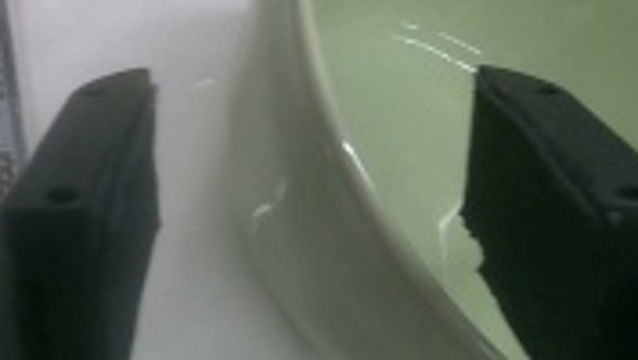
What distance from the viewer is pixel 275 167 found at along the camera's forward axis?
0.123m

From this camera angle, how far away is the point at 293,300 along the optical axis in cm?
15.1

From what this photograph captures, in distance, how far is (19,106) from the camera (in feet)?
0.460

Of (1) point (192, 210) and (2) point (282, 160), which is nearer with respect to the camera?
(2) point (282, 160)

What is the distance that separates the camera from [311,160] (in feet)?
0.358

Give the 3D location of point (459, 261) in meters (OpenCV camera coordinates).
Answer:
(0.033, 0.019, 0.195)

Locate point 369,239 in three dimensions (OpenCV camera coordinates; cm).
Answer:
(0.6, 0.7, 10.5)

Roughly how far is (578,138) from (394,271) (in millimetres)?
27

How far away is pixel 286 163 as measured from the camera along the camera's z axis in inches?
4.64

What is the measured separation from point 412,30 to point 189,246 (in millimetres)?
73

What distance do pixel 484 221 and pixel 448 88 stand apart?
9.9 cm

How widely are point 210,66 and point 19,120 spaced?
0.051 metres

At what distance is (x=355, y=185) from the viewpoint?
8.9 centimetres

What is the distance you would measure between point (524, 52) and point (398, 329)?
102 millimetres

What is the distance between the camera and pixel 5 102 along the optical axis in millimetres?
148

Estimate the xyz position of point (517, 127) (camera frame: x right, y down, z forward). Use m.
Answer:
(0.022, -0.006, 0.091)

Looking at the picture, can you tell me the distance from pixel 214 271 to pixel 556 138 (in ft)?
0.290

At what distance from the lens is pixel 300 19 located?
0.103 metres

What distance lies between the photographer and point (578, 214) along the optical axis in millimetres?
79
